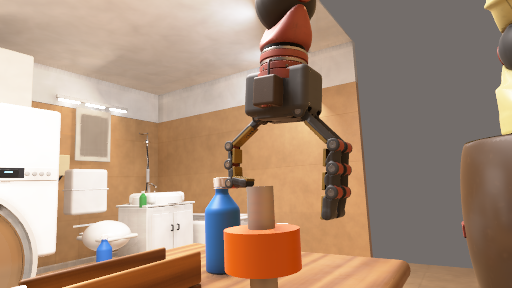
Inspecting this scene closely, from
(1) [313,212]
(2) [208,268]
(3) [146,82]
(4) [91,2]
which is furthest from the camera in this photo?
(3) [146,82]

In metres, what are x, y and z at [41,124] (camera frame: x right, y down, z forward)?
(-1.557, -0.142, 2.323)

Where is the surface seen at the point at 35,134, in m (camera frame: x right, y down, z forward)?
(-1.573, -0.068, 2.284)

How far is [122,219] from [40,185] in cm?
149.9

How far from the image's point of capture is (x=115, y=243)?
119.90 inches

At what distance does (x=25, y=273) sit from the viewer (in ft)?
7.034

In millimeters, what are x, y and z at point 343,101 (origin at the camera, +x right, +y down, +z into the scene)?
(1089, -529, 3982)

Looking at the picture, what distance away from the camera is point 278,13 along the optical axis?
1.322 ft

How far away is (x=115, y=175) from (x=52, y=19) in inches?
100.34

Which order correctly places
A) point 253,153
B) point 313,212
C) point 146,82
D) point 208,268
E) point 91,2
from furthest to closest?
point 146,82 → point 253,153 → point 313,212 → point 91,2 → point 208,268

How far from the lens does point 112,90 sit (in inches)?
202.50

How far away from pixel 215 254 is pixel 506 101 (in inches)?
25.49

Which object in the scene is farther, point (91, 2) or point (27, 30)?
point (27, 30)

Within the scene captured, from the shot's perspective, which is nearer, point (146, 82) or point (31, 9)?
point (31, 9)

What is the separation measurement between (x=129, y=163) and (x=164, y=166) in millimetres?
609

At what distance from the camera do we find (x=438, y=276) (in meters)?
3.161

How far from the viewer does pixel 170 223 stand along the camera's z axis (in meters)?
3.673

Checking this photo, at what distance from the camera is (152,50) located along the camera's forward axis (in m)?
4.015

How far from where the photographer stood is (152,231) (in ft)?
11.337

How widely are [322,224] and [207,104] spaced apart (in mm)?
2621

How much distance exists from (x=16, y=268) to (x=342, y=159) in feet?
8.184

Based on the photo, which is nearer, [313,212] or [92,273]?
[92,273]

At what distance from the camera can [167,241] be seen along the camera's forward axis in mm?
3610
